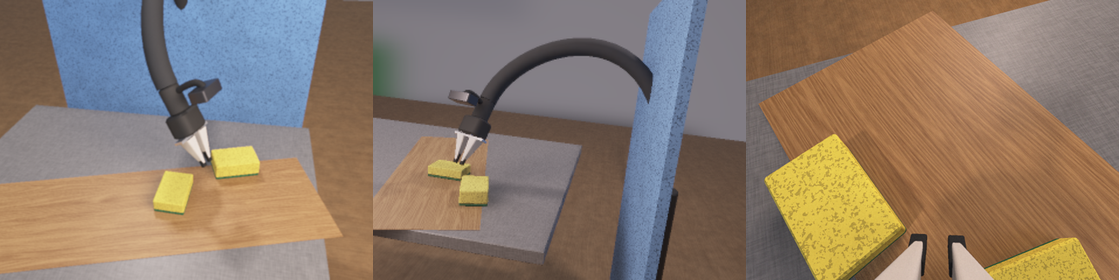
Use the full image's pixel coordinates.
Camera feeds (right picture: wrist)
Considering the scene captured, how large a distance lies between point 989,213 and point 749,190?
22.3 cm

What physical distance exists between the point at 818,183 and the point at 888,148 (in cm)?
7.3

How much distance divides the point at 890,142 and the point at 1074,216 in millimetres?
183

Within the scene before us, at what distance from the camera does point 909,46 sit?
28.9 centimetres

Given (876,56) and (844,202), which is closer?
(844,202)

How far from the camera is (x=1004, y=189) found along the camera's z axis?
215 millimetres

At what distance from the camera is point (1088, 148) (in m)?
0.232

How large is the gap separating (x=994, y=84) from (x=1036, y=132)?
0.233 ft

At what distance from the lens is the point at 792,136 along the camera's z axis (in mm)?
238

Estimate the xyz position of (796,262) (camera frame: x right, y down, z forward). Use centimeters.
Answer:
(-11.2, 10.1, 19.1)

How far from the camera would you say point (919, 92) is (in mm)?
260

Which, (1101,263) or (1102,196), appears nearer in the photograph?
(1101,263)

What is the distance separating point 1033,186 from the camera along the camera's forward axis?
0.709ft

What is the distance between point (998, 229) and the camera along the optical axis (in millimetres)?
201

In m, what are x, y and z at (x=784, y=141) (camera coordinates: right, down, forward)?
(-0.150, 0.001, 0.236)

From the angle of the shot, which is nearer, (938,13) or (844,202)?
(844,202)

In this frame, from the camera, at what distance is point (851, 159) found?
188mm
